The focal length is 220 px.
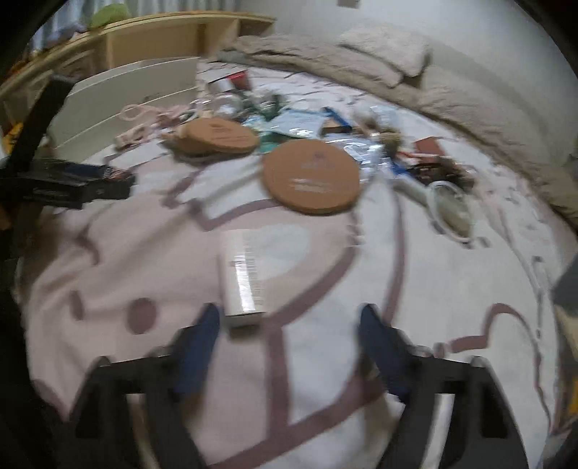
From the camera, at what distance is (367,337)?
0.334 feet

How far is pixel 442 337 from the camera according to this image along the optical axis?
0.12 metres

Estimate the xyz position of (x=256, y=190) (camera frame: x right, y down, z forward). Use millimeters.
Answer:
(-31, -52, 193)

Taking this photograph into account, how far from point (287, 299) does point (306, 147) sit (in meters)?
0.16

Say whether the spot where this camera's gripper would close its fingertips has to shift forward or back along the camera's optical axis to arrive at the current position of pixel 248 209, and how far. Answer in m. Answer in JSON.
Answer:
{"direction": "forward", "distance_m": 0.048}

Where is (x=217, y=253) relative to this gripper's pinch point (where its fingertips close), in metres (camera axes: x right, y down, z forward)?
(-0.051, -0.033, 0.017)

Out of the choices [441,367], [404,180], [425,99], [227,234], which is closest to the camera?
[441,367]

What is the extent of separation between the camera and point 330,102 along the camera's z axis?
43.9cm

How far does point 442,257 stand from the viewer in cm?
17.4

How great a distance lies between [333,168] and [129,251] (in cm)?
19.1

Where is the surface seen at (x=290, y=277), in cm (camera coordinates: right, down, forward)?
(0.0, 1.8, 14.2)

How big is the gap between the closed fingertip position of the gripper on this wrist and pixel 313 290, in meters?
0.02

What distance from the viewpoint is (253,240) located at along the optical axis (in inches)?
6.22

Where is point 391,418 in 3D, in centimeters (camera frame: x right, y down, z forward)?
(5.5, 9.3, 8.7)

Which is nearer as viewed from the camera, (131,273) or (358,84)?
(131,273)

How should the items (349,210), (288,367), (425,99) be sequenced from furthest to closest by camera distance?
(425,99) > (349,210) > (288,367)

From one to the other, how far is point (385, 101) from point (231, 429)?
2.879ft

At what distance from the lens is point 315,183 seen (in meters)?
0.19

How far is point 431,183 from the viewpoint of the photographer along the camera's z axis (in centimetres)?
22.3

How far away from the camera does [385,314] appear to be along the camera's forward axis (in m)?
0.13

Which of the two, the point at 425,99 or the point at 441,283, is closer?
the point at 441,283

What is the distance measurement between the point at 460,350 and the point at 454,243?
0.394 ft

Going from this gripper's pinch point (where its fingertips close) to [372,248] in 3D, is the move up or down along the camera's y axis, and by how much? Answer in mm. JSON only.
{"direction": "up", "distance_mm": 37}

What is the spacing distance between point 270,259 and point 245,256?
0.03 meters

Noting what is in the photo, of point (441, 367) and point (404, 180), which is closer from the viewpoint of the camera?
point (441, 367)

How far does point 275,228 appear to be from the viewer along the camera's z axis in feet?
0.55

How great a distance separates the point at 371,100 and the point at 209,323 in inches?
28.95
